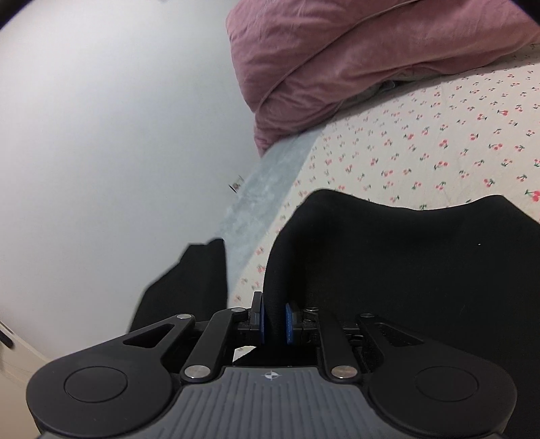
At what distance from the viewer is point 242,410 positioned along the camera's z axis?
44 mm

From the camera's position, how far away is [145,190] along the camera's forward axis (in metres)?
0.988

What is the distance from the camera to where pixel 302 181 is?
17.41 inches

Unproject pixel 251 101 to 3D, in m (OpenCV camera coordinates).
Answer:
(-0.062, -0.363, 0.602)

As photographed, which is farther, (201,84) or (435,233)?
(201,84)

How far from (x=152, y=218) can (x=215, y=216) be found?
0.309 m

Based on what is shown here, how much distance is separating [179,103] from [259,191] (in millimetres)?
886

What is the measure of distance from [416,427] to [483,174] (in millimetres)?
258

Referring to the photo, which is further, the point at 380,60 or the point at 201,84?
the point at 201,84

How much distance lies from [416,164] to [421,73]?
270 millimetres

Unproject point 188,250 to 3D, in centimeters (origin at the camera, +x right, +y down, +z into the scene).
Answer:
(-18.5, 3.0, 51.4)

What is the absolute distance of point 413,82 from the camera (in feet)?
1.261

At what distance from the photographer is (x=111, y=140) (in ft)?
2.898

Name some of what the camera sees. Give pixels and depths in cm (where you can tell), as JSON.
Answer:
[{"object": "cherry-print bedsheet", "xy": [438, 141], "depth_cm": 25.3}, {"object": "pink pillows", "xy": [337, 60], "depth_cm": 39.7}, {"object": "black pants", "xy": [405, 264]}]

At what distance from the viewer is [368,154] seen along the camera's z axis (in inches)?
13.82

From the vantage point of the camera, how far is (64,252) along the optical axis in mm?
774

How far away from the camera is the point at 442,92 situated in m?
0.294

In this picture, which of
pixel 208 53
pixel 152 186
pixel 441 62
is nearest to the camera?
pixel 441 62
